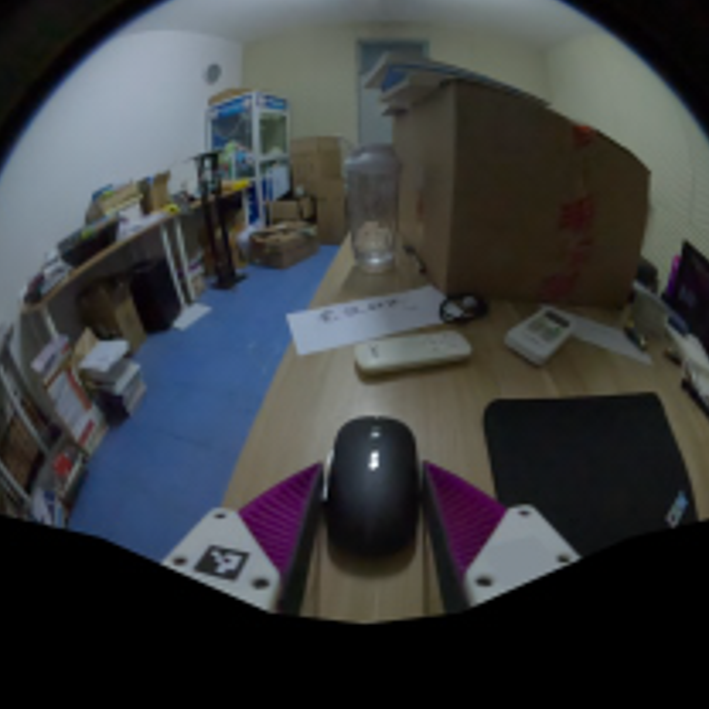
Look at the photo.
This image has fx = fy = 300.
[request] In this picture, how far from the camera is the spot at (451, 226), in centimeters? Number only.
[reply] 33
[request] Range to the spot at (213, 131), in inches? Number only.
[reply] 87
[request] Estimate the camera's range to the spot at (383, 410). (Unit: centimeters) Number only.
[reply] 25
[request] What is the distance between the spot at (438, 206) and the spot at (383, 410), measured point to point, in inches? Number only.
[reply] 12
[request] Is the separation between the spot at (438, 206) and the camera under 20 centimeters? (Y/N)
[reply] N
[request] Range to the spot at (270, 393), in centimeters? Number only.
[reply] 27
